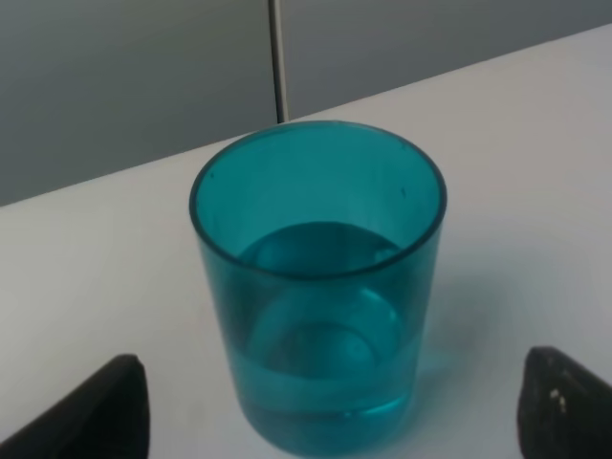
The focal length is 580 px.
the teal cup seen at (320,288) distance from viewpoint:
14.4 cm.
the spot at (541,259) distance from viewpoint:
26.8 cm.
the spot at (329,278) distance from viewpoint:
14.3 cm.
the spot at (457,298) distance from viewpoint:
25.1 cm.
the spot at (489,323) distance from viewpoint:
24.1 cm.
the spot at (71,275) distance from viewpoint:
26.8 cm.
